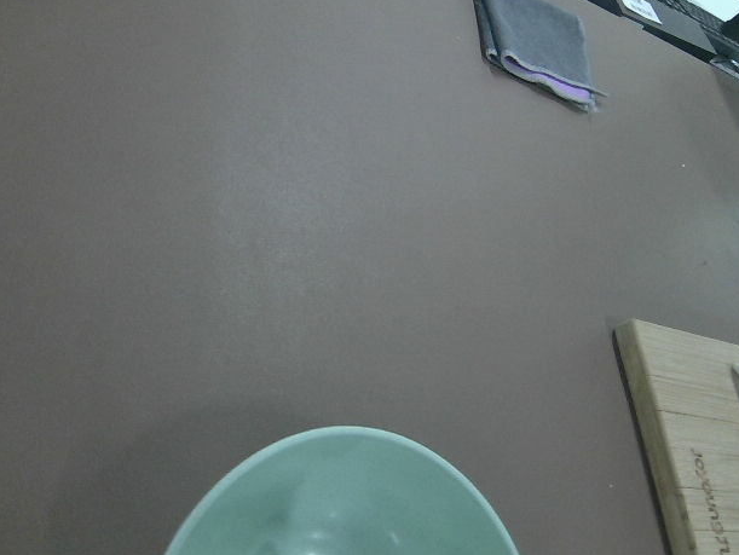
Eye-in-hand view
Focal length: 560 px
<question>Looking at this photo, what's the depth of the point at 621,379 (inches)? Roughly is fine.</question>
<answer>14 inches</answer>
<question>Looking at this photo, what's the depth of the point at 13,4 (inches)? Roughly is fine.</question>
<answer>11 inches</answer>
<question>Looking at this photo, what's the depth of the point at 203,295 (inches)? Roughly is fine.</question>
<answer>10 inches</answer>
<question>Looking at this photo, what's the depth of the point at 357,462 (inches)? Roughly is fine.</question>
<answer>8 inches</answer>
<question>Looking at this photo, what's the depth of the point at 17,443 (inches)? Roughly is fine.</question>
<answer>8 inches</answer>
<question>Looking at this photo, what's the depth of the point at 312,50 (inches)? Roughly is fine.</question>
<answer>15 inches</answer>
